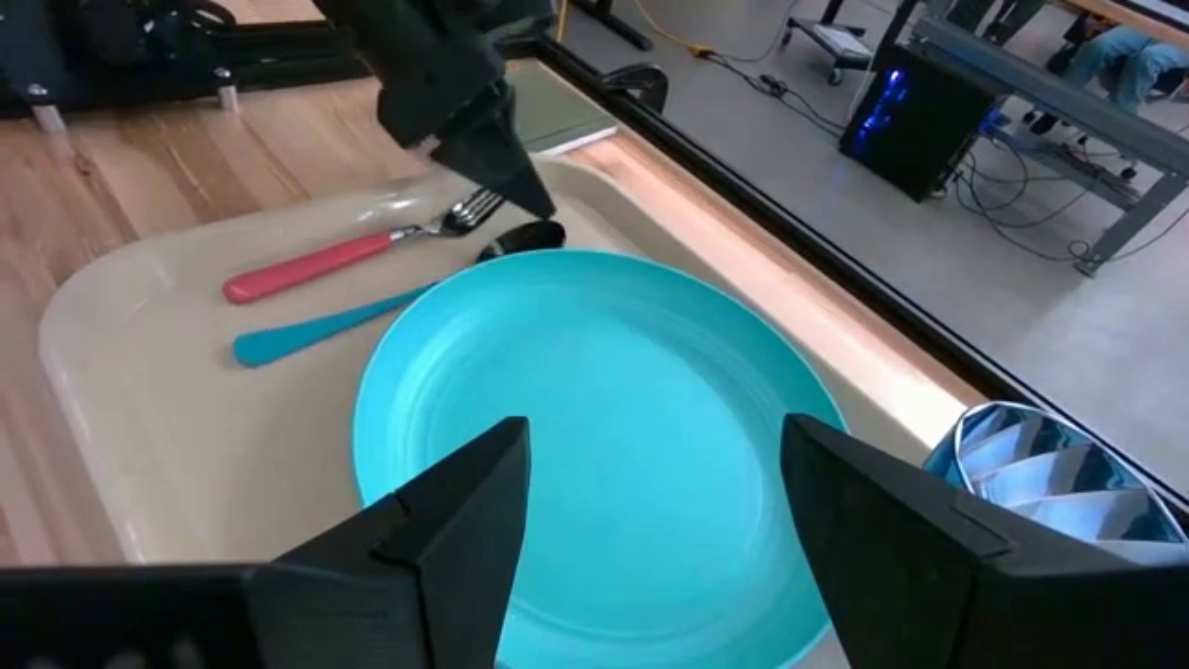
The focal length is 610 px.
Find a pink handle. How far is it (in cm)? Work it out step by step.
Pixel: (262, 281)
Edges: (226, 294), (388, 240)
Size in the image = √((388 − 226)² + (294 − 240)²) = 171 px
Physical size ≈ 9.5 cm
Distance = focal length × physical size / size in the image = 610 × 9.5 / 171 = 33.9 cm
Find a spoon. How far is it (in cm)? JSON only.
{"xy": [262, 346], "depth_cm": 31.2}
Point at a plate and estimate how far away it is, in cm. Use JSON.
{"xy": [584, 341], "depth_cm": 36.4}
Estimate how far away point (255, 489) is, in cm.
26.5
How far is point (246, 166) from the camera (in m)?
0.417
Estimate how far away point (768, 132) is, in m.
2.802
